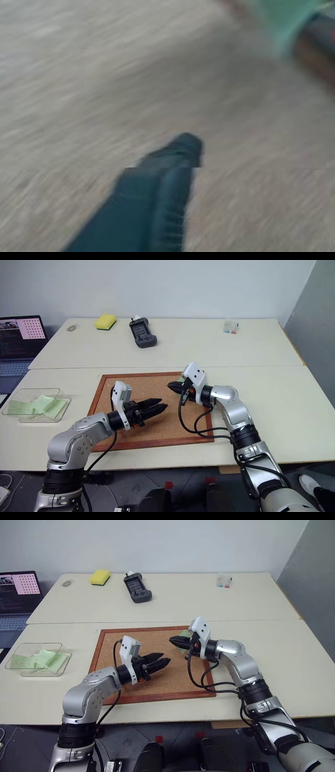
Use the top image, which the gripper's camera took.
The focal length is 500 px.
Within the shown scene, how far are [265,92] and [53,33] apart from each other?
9.4cm

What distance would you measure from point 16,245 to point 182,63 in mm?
107

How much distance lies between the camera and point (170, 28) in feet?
0.765

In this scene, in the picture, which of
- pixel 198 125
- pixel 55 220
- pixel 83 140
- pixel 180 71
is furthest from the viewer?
pixel 180 71

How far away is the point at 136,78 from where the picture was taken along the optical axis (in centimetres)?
20.2

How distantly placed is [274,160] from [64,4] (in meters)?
0.112

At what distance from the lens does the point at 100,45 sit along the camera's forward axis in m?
0.209

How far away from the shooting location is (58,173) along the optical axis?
16.1 centimetres

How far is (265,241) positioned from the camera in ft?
0.544

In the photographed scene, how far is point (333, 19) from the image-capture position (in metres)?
0.286

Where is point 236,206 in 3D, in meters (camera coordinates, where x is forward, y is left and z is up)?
(0.172, -0.024, -0.028)

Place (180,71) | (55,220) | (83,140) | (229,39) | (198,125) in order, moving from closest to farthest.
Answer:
(55,220) < (83,140) < (198,125) < (180,71) < (229,39)

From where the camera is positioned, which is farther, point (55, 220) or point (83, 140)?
point (83, 140)

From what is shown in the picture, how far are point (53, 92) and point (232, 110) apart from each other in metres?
0.071

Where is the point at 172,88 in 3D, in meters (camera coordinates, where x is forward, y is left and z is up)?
(0.204, -0.002, 0.015)

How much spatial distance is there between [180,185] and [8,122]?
9.9cm

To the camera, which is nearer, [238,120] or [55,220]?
[55,220]

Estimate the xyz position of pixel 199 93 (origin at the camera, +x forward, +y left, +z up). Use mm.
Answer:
(207, -14, 13)

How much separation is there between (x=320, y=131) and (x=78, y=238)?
0.167 metres

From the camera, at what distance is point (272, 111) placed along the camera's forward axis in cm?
21.5

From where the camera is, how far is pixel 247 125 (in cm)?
20.3

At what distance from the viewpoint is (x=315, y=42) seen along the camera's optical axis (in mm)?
268

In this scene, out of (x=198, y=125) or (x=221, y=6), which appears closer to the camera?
(x=198, y=125)
